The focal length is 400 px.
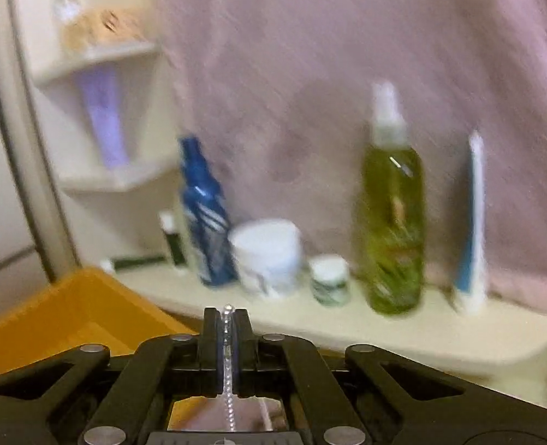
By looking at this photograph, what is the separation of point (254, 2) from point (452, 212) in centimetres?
24.3

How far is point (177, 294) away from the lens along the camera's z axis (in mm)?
419

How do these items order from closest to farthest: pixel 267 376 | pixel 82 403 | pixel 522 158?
pixel 82 403 < pixel 267 376 < pixel 522 158

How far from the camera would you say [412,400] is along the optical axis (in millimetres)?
66

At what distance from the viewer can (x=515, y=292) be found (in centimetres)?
29.9

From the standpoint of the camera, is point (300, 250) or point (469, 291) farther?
point (300, 250)

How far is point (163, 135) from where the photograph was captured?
45.3 centimetres

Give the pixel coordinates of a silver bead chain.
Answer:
(227,383)

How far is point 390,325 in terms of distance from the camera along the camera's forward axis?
31.6 cm

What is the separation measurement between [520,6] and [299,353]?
279 mm

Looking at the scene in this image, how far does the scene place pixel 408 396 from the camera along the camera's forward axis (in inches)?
2.65

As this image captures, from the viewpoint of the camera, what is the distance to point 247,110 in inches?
14.57

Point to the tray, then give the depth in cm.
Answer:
[50, 324], 40.7 cm

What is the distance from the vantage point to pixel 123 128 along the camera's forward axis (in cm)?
46.9

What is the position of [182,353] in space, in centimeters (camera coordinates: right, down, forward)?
(-2.1, 3.1, 9.1)

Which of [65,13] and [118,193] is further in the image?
[118,193]

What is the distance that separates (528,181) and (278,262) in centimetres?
22.4

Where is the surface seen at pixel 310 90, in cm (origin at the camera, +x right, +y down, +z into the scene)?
(3.3, -11.0, 33.2)

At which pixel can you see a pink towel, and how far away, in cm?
(388, 34), 28.1 cm

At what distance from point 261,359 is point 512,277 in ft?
0.96
